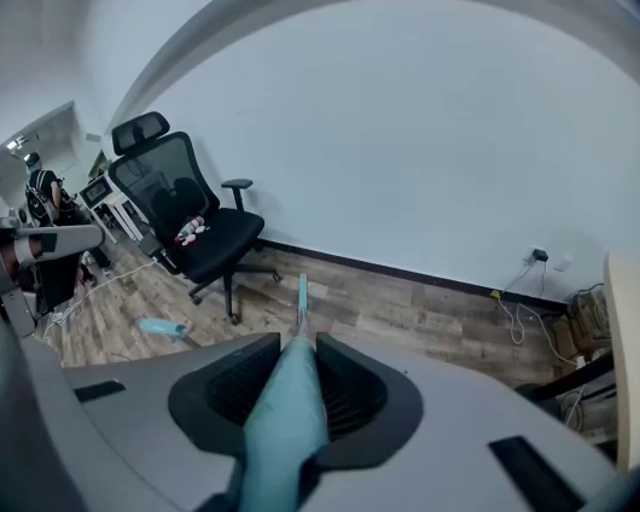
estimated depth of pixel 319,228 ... 43.7 inches
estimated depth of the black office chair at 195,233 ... 37.3 inches
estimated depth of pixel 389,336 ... 34.9 inches
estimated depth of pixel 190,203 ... 37.4 inches
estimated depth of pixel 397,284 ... 43.2 inches
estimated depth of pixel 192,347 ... 35.4 inches
